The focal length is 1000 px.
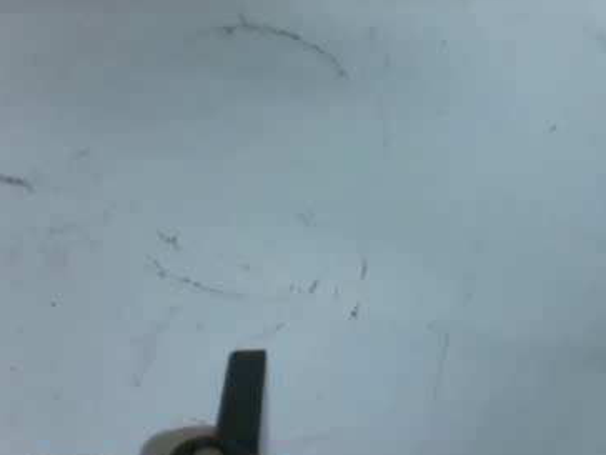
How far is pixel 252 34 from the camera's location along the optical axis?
45.6 centimetres

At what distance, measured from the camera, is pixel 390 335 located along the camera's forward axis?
0.45 m

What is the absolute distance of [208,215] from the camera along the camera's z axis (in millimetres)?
455

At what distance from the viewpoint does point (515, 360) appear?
44.9 cm

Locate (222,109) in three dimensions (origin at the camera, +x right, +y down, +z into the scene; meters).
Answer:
(-0.037, -0.054, 0.456)

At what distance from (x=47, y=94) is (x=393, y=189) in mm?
163

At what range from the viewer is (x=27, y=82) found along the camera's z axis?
458 millimetres

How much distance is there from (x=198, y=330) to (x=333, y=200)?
84 mm

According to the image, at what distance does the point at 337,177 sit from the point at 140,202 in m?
0.09

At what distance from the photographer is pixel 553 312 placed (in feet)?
1.47

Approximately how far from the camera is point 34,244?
456 millimetres

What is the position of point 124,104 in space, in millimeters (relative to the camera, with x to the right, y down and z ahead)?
(-81, -56, 457)

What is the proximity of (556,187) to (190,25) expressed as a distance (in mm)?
181

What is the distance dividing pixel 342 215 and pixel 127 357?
115mm

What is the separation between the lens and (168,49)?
457mm

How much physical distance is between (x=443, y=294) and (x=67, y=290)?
0.553 feet

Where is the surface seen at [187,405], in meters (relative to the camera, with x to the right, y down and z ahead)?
(-0.051, 0.079, 0.451)

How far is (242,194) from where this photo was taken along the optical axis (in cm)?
45.5
